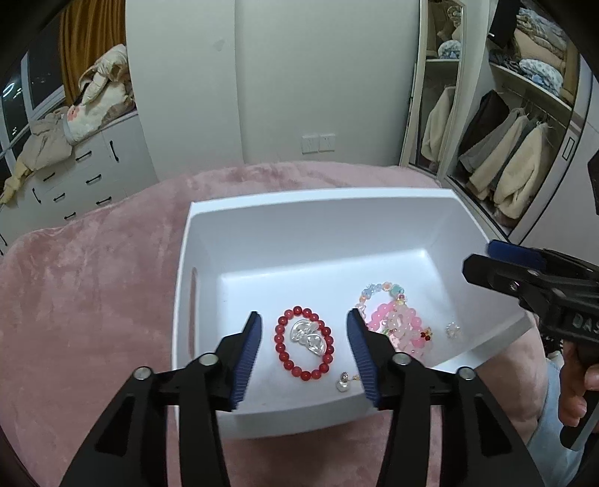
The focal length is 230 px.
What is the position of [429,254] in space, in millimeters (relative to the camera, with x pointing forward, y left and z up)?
(286, -178, 5)

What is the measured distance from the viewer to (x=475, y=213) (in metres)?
1.22

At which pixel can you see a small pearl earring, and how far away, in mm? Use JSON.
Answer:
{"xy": [343, 383], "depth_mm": 194}

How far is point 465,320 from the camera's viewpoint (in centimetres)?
21.9

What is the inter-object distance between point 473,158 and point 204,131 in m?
1.58

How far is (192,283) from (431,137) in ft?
6.46

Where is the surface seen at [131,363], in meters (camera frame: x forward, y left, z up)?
(0.183, 0.188, -0.116)

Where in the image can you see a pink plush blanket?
[82, 300]

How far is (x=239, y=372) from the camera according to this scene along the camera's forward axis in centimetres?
7.8

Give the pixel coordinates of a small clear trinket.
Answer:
(453,330)

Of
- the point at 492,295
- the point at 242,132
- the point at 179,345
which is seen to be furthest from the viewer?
the point at 242,132

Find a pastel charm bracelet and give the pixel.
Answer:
[373,289]

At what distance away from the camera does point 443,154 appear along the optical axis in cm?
129.9

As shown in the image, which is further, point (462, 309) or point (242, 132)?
point (242, 132)

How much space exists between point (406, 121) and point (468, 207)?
75.5 cm

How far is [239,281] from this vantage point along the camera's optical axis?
0.842 feet

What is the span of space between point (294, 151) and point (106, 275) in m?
1.00

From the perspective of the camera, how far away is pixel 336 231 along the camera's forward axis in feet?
0.76

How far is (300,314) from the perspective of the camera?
0.24m

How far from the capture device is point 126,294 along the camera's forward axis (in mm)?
231

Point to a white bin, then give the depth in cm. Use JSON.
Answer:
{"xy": [318, 214], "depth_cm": 21.0}

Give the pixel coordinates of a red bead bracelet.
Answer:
(303,348)

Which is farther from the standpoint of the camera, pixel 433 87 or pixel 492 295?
pixel 433 87
